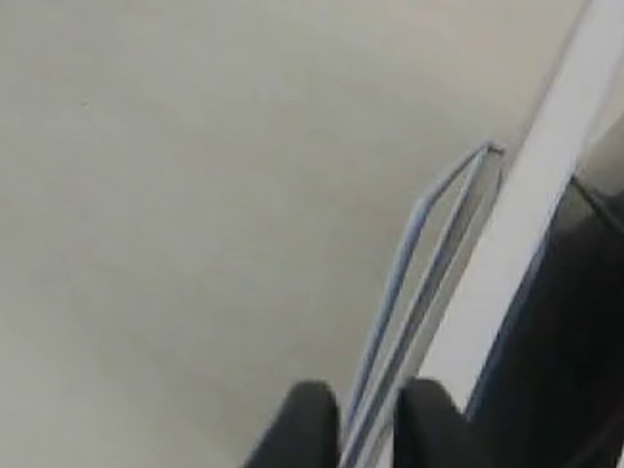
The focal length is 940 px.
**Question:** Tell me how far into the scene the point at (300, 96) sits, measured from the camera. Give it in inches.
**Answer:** ~16.6in

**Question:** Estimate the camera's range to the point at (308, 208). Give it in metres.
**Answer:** ~0.407m

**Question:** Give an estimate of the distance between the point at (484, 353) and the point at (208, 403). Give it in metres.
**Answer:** ~0.227m

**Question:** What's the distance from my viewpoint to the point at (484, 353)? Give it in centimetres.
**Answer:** ~17.7cm

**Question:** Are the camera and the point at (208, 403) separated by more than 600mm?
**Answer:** no

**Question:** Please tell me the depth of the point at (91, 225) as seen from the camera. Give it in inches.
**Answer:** ~16.2in

